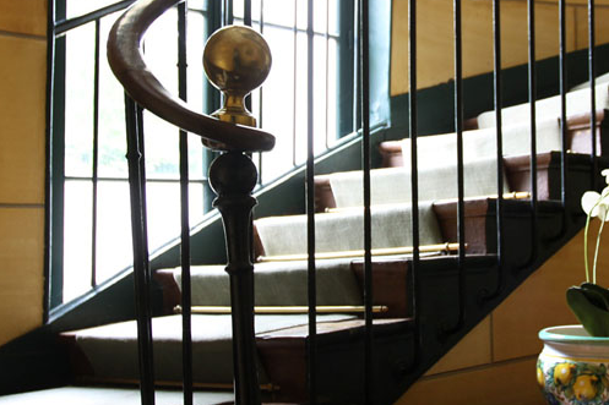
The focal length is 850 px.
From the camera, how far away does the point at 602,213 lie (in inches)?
74.8

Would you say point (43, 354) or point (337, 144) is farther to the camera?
point (337, 144)

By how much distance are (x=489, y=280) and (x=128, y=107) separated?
1191 mm

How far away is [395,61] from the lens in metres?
3.68

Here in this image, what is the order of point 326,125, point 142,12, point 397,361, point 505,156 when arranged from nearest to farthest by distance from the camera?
point 142,12 → point 397,361 → point 505,156 → point 326,125

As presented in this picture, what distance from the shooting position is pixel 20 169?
278 centimetres

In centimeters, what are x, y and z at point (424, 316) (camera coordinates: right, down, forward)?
(29, 28, 208)

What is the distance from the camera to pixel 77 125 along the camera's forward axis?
308cm

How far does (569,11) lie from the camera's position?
391cm

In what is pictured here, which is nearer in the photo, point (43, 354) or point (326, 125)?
point (43, 354)

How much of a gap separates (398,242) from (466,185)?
324 millimetres

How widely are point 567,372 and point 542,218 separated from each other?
594mm

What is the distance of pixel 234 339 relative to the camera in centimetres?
129

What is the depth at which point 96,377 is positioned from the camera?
2574 millimetres

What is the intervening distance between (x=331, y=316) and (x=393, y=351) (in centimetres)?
25

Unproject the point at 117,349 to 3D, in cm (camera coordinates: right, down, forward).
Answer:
(-50, 40, 243)

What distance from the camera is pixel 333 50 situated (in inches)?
152

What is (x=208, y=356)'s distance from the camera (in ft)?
6.86

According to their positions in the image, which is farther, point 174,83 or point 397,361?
point 174,83

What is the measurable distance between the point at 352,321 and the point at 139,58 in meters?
0.99

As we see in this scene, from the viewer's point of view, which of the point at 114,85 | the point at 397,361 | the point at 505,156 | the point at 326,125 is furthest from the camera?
the point at 326,125

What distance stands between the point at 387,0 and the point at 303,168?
893 mm

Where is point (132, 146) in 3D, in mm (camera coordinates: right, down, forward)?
(-268, -91, 1392)
